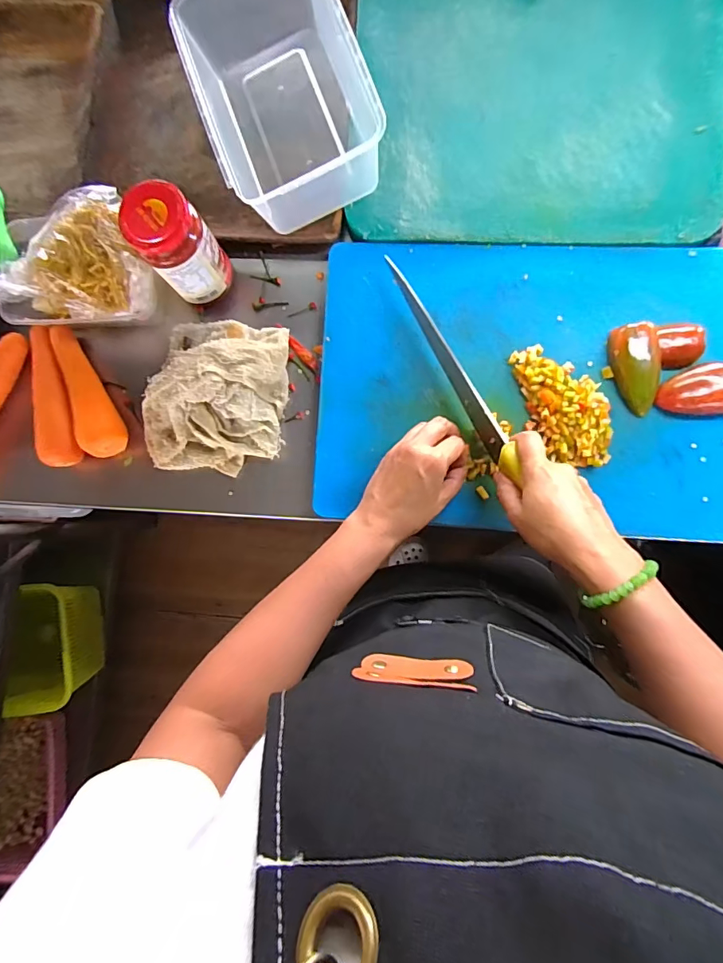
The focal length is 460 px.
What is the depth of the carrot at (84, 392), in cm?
51.2
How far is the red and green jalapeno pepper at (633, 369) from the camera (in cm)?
46.9
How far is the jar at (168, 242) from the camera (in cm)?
47.0
